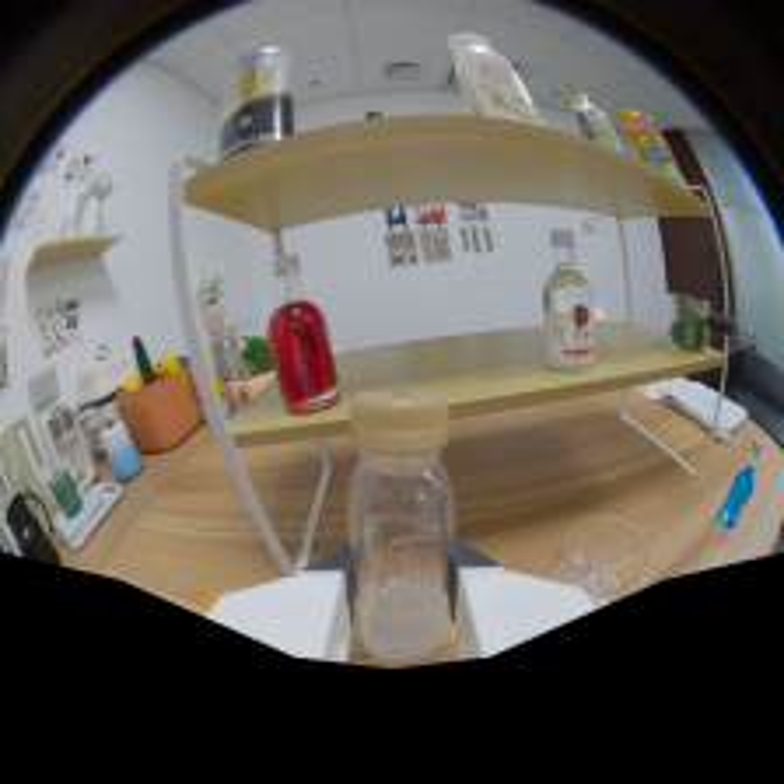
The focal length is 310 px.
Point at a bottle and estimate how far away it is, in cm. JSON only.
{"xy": [299, 348], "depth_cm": 17.3}
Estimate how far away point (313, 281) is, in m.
1.873
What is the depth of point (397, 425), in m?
0.088
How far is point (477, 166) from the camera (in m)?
0.179
